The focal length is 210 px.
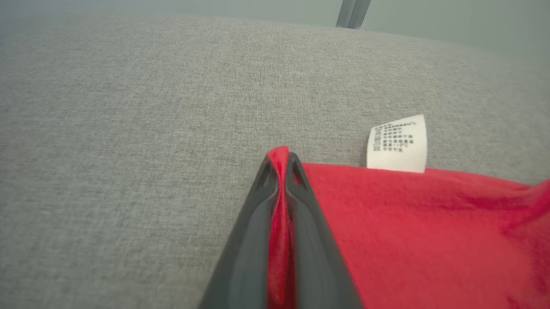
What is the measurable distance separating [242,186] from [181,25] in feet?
0.60

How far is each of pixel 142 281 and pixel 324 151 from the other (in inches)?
3.89

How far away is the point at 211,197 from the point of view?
0.311ft

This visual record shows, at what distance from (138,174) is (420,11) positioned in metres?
0.69

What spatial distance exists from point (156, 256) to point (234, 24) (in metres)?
0.21

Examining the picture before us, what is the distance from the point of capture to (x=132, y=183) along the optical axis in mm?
95

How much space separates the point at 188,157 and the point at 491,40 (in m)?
0.85

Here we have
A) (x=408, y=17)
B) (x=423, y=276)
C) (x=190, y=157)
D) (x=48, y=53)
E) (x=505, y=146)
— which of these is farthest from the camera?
(x=408, y=17)

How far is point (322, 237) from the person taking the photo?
0.213 ft

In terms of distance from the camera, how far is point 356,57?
0.19 m

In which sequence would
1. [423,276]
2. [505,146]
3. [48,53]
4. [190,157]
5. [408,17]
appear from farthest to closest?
[408,17]
[48,53]
[505,146]
[190,157]
[423,276]

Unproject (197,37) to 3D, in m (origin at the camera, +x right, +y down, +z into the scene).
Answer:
(-0.071, -0.097, 0.185)

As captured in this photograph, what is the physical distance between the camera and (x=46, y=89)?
0.423 ft

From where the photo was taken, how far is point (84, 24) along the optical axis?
190 millimetres

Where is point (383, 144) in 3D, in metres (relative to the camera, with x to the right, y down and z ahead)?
(0.056, -0.001, 0.108)

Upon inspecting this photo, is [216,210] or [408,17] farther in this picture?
[408,17]

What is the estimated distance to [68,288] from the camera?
70 millimetres

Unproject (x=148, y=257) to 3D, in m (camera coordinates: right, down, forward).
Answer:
(-0.049, 0.043, 0.079)

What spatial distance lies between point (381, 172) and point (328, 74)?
93 millimetres

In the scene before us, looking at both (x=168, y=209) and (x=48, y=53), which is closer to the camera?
(x=168, y=209)

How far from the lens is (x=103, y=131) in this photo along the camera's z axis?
112mm

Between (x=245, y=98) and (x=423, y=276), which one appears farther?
(x=245, y=98)

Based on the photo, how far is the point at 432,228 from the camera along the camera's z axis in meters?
0.09
